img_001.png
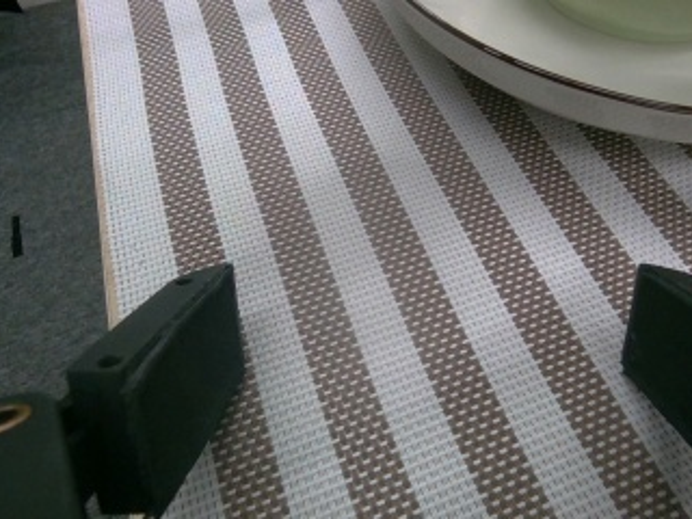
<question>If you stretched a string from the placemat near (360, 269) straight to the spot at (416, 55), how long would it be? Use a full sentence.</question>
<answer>The spot at (416, 55) lies at a distance from the placemat near (360, 269) of about 7.8 centimetres.</answer>
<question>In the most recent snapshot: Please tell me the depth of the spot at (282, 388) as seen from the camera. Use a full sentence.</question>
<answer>The photo places the spot at (282, 388) at a depth of 10.0 centimetres.</answer>
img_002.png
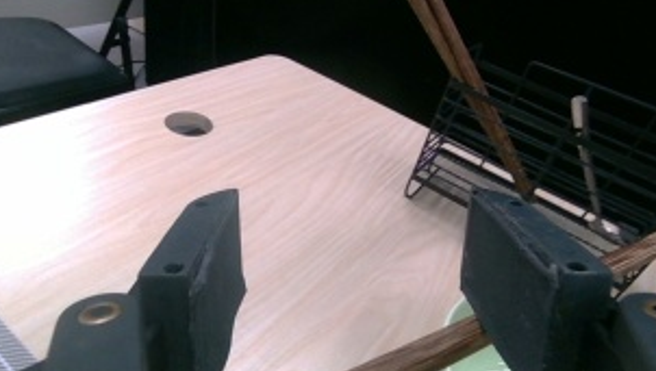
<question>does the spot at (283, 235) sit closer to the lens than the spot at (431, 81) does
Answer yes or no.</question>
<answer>yes</answer>
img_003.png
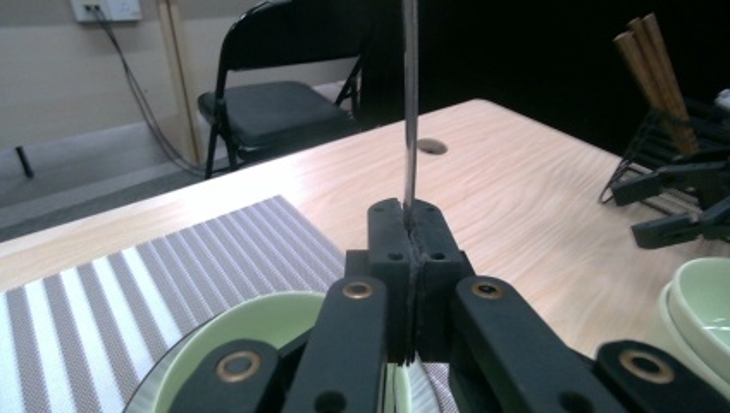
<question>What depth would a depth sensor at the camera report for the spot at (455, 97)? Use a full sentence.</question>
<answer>Looking through the camera, the spot at (455, 97) is about 152.4 centimetres away.</answer>
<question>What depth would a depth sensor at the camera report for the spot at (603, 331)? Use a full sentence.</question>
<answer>Relative to the camera, the spot at (603, 331) sits at a depth of 32.0 centimetres.</answer>
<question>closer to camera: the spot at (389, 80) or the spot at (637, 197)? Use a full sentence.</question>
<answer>The nearer to the camera, of the spot at (389, 80) and the spot at (637, 197), is the spot at (637, 197).</answer>
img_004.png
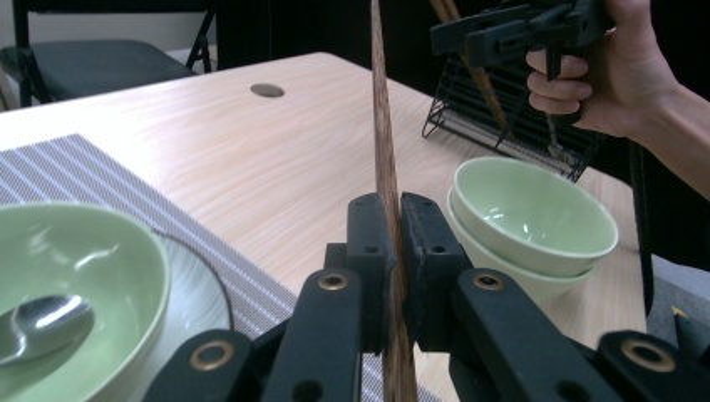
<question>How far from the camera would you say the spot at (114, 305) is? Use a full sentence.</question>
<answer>The range from the camera to the spot at (114, 305) is 20.1 centimetres.</answer>
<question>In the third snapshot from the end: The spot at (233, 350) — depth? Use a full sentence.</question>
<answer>Seen from the camera, the spot at (233, 350) lies at a depth of 29.1 centimetres.</answer>
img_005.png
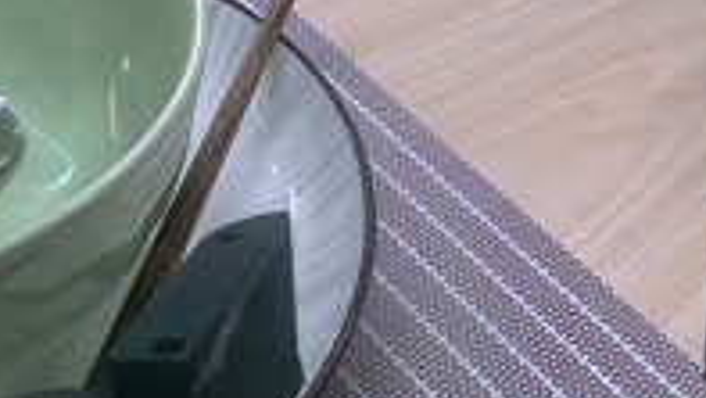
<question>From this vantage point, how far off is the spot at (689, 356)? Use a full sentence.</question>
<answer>As far as I can tell, the spot at (689, 356) is 20.0 centimetres from the camera.</answer>
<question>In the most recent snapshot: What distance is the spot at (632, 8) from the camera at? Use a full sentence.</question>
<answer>The camera is separated from the spot at (632, 8) by 30.8 centimetres.</answer>
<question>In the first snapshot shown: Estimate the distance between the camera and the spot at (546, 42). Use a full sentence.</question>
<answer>Looking through the camera, the spot at (546, 42) is about 14.3 centimetres away.</answer>
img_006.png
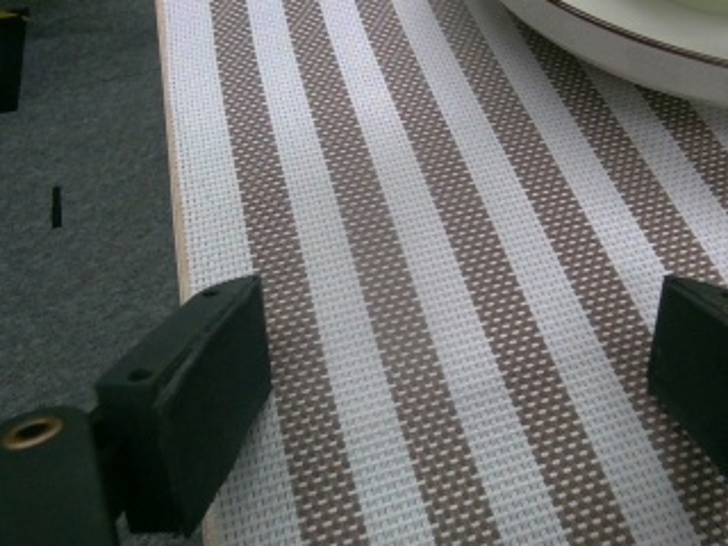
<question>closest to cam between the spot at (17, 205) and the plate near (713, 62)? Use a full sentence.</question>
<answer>Of the two, the spot at (17, 205) and the plate near (713, 62), the one nearest the camera is the plate near (713, 62).</answer>
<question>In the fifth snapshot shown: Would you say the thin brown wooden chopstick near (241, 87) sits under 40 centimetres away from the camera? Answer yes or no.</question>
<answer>yes</answer>
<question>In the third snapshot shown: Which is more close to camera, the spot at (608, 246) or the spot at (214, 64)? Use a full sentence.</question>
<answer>Of the spot at (608, 246) and the spot at (214, 64), the camera is closer to the spot at (608, 246).</answer>
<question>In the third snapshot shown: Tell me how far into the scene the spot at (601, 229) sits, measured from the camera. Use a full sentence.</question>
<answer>The depth of the spot at (601, 229) is 43.6 centimetres.</answer>
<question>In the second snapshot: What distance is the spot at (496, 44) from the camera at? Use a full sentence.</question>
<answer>The distance between the lens and the spot at (496, 44) is 113.3 centimetres.</answer>
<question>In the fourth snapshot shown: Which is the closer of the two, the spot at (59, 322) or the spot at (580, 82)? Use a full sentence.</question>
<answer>In the depth comparison of the spot at (59, 322) and the spot at (580, 82), the closer one is the spot at (59, 322).</answer>
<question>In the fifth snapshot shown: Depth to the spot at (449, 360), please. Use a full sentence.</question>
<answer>Seen from the camera, the spot at (449, 360) lies at a depth of 19.0 centimetres.</answer>
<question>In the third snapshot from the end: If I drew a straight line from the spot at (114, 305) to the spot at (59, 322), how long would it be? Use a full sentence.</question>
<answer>distance from the spot at (114, 305) to the spot at (59, 322) is roughly 2.6 centimetres</answer>
